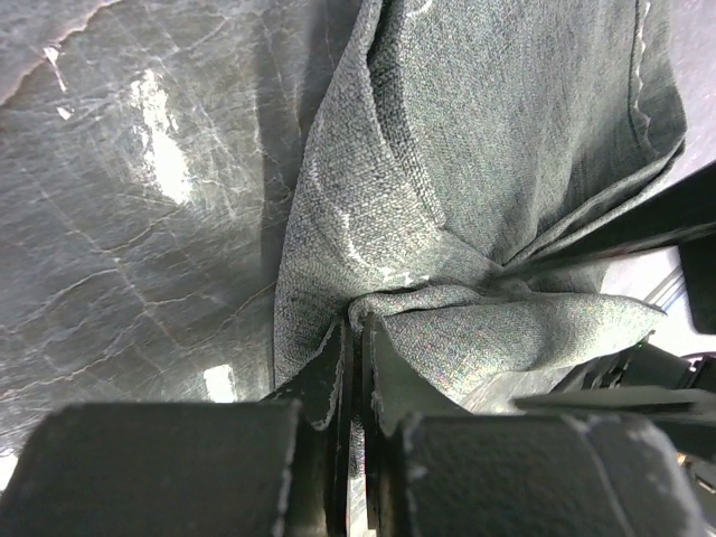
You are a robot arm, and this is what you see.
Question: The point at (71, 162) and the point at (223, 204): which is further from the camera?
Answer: point at (223, 204)

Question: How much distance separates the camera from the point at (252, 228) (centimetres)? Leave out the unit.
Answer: 11.6

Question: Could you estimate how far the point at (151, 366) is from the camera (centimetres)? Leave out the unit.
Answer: 11.2

